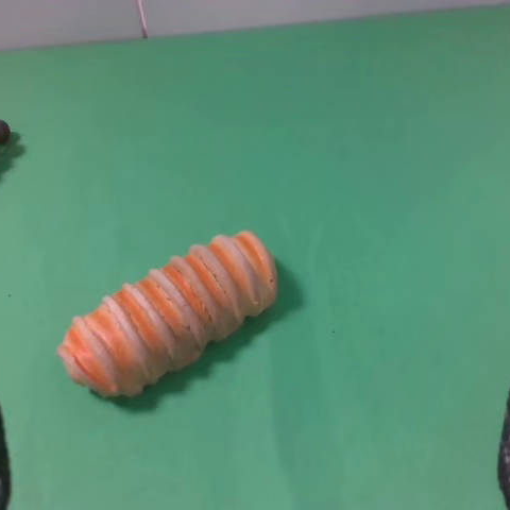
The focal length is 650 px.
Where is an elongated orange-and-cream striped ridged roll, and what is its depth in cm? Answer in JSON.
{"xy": [169, 315], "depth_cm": 37.6}
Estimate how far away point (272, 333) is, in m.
0.420
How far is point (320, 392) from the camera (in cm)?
39.0
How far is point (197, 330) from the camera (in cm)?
38.2
